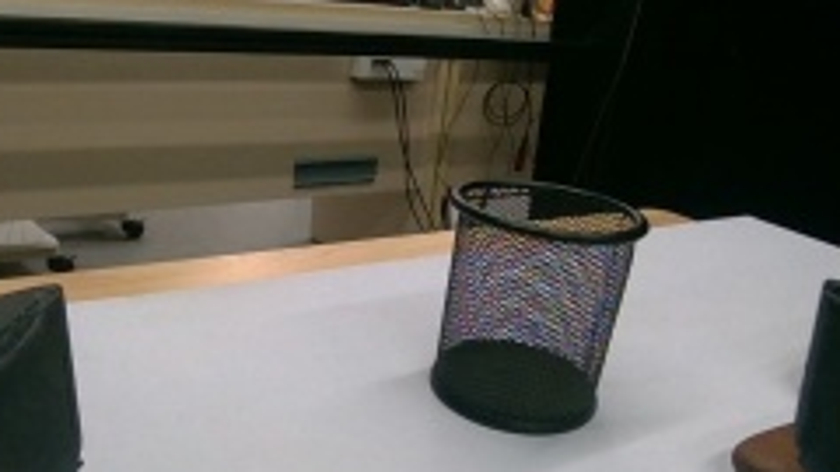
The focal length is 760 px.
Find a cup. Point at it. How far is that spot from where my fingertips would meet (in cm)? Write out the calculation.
Where the fingertips would meet: pixel (418, 316), depth ~ 11.4 cm
Cup: pixel (547, 236), depth ~ 31.3 cm
Ahead = object depth - fingertip depth = 31.3 - 11.4 = 19.9 cm
Right of the fingertips ~ 7.0 cm
Down from the fingertips ~ -2.0 cm
Total distance = sqrt(ahead**2 + right**2 + down**2) = sqrt(19.9**2 + 7.0**2 + (-2.0)**2) = 21.2 cm
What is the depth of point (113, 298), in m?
0.444
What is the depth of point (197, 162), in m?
1.495
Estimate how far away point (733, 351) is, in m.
0.447
